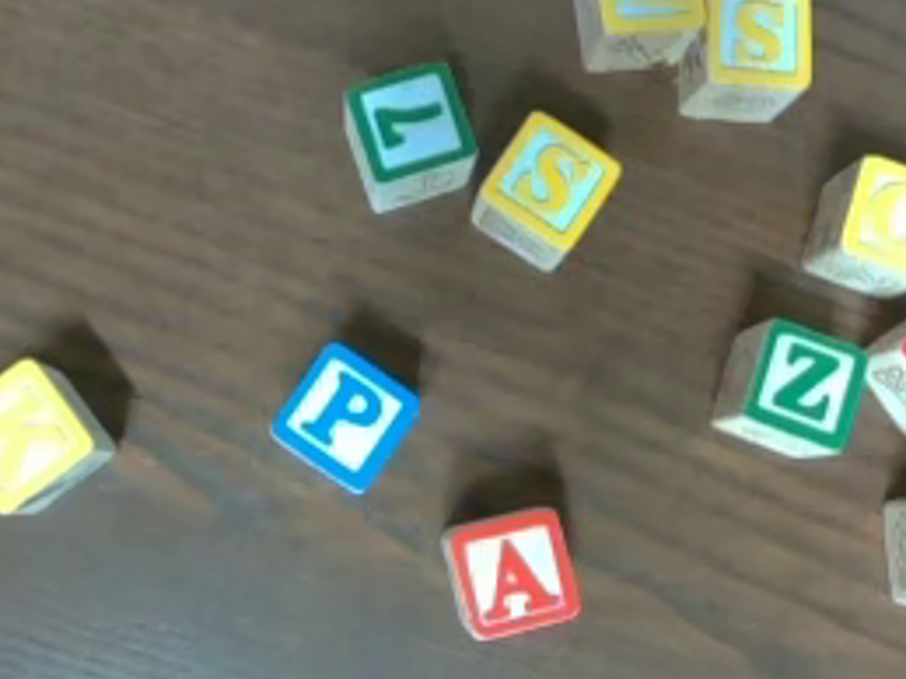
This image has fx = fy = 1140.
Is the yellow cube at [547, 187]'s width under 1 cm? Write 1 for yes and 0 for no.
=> 0
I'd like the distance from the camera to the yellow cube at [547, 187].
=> Estimated at 31.4 cm.
